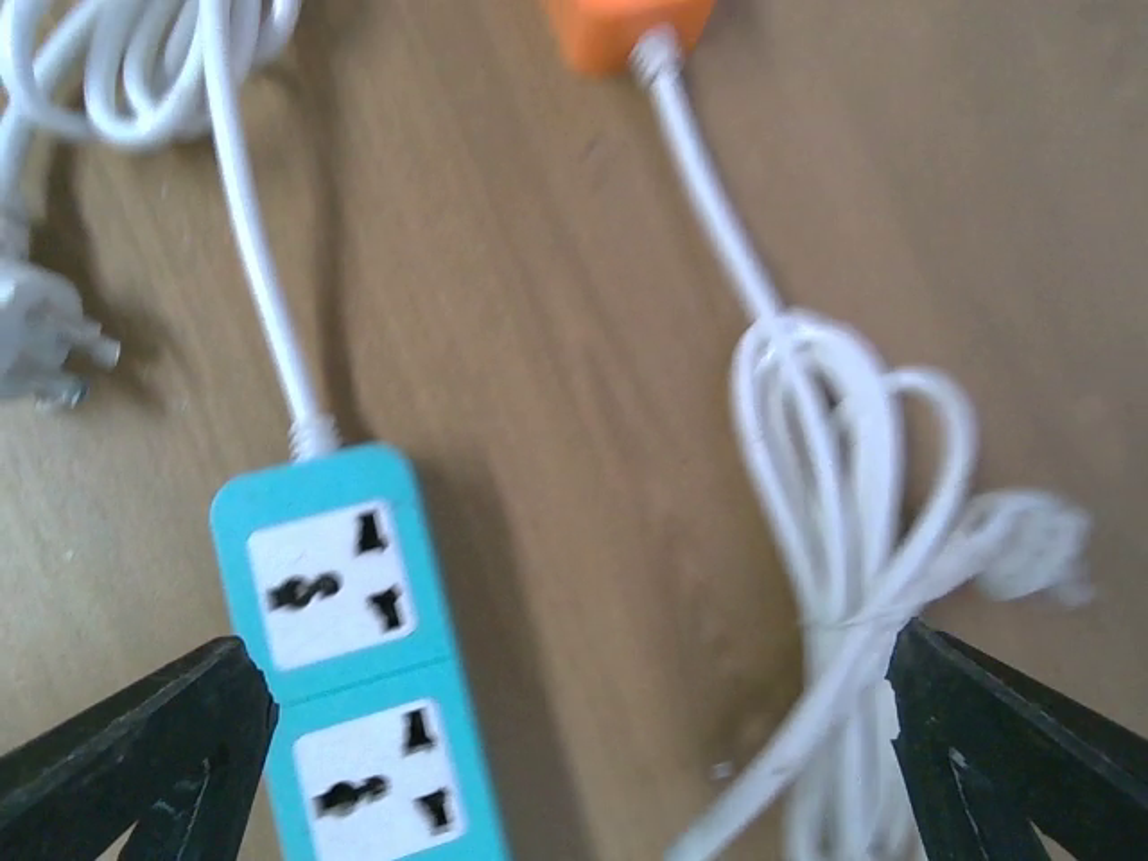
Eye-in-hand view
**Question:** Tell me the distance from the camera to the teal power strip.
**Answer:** 16.4 cm.

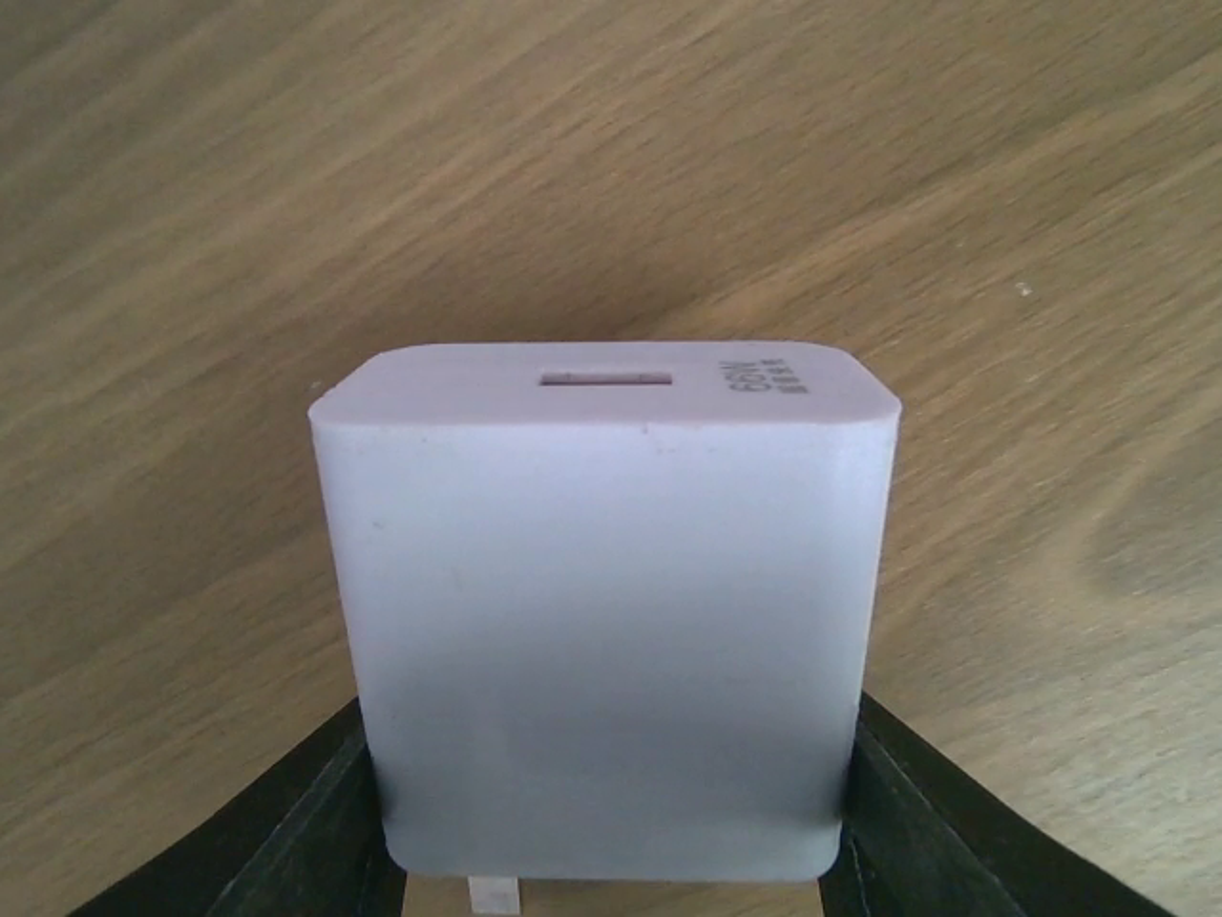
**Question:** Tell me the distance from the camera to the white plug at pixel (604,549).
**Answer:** 6.5 cm.

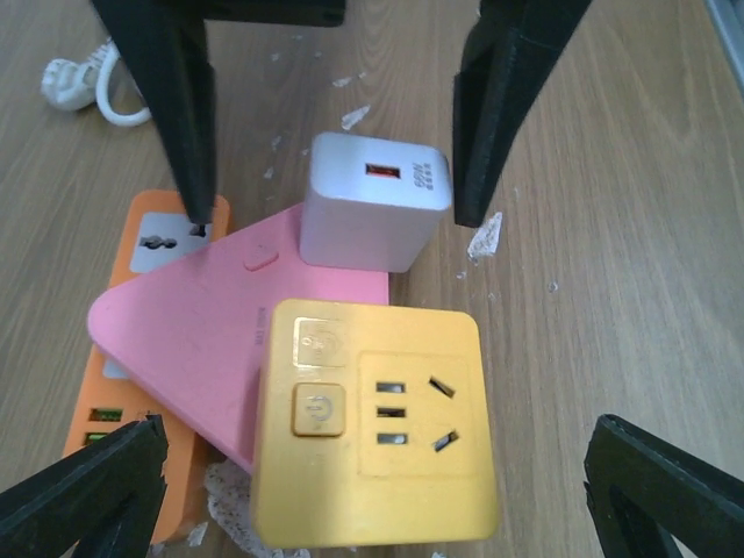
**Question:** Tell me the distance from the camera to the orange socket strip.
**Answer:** 18.5 cm.

